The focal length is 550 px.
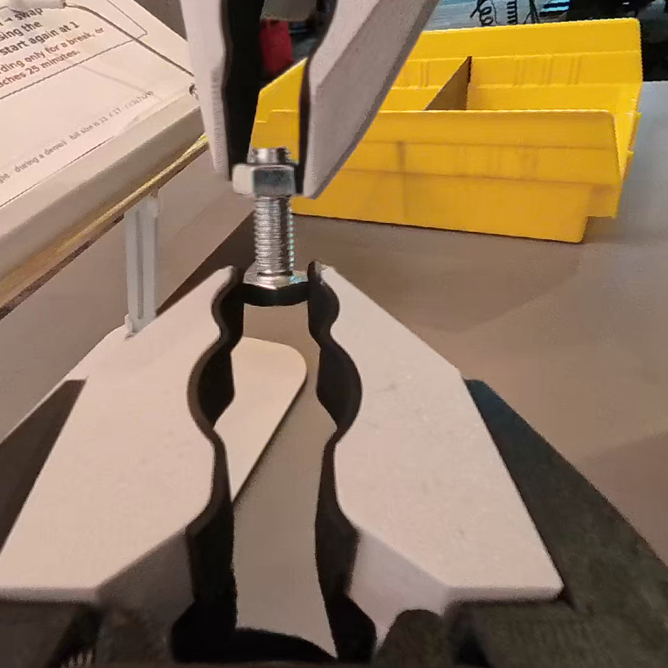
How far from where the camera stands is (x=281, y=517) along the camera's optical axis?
28.1 cm

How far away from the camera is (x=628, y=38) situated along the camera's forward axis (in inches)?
19.62

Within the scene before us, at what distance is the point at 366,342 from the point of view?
10.4 cm

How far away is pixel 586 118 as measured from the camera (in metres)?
0.36

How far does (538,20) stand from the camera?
313.1 centimetres

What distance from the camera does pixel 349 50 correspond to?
0.11 metres

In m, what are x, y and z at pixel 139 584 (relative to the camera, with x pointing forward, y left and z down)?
(0.063, 0.023, 0.030)

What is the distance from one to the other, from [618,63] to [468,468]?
1.802ft

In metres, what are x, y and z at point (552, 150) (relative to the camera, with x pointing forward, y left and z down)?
(0.384, -0.142, -0.122)

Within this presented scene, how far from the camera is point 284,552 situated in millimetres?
267

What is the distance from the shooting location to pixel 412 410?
9.0 centimetres

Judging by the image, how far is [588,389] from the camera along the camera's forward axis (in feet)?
1.06

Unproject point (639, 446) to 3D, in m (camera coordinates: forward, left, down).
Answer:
(0.294, -0.150, 0.056)
